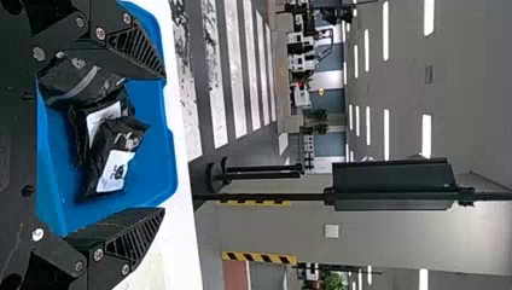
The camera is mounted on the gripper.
How wide does the black plastic packet seen at column 120, row 135 measure?
[A] 5.7 cm
[B] 9.1 cm
[C] 3.5 cm
Answer: [A] 5.7 cm
In three-dimensional space, how far apart are the white label seen at column 111, row 183 and the black plastic packet seen at column 120, row 135?
[A] 3.7 cm
[B] 1.8 cm
[C] 7.5 cm
Answer: [C] 7.5 cm
What's your best estimate of how long the black plastic packet seen at column 120, row 135 is?
[A] 12.6 cm
[B] 1.3 cm
[C] 2.7 cm
[D] 5.9 cm
Answer: [A] 12.6 cm
What's the distance to the black plastic packet seen at column 120, row 135 from the camera position?
[A] 8.8 cm
[B] 18.1 cm
[C] 37.3 cm
Answer: [C] 37.3 cm
